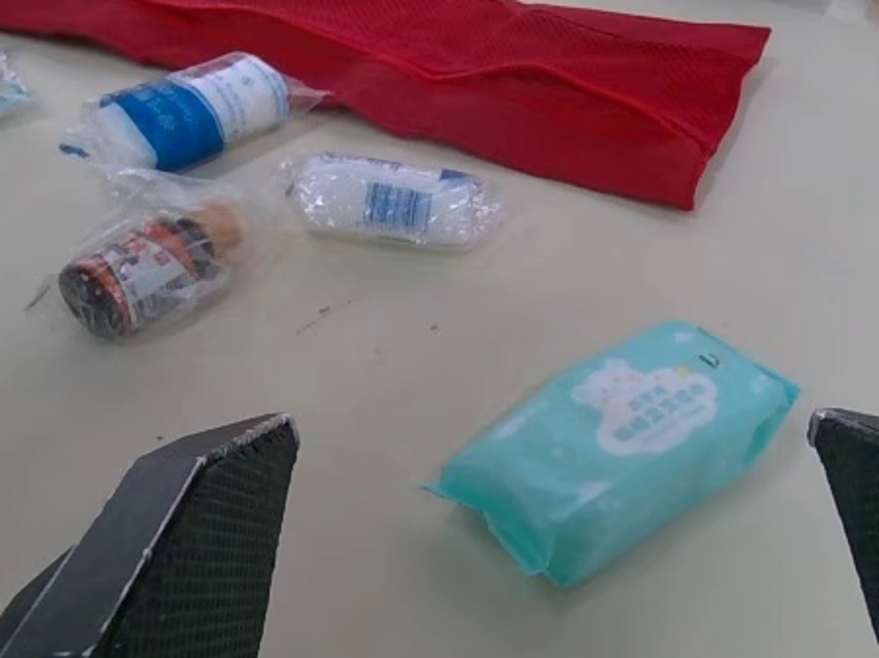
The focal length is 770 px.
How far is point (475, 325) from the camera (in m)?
0.260
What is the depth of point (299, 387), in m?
0.238
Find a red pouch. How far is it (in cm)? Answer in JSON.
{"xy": [618, 104], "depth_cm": 34.9}
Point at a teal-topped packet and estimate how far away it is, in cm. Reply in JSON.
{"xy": [657, 422], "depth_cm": 20.6}
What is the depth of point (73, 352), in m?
0.244
